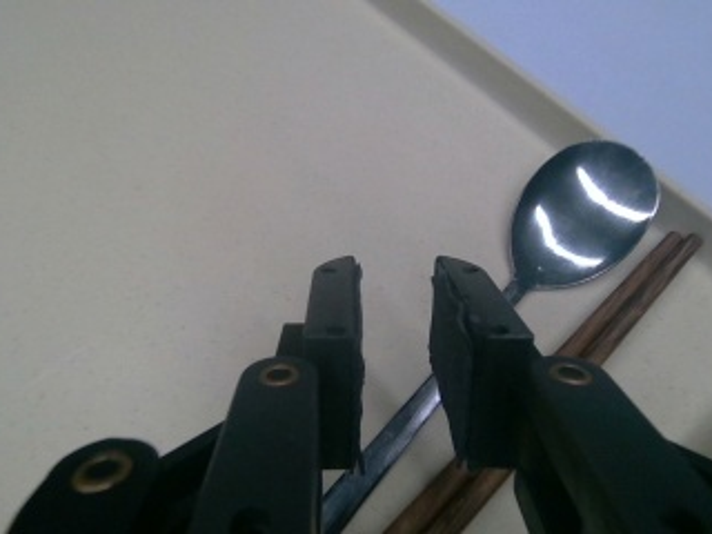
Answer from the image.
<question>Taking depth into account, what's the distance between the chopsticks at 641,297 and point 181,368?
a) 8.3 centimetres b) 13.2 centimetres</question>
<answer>b</answer>
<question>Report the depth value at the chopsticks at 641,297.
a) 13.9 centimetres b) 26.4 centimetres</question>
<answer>a</answer>
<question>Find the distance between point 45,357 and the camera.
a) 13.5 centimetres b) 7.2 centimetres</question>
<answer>a</answer>
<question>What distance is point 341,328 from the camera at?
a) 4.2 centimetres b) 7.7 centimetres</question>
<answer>b</answer>
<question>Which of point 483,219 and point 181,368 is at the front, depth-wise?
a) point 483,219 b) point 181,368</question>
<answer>b</answer>
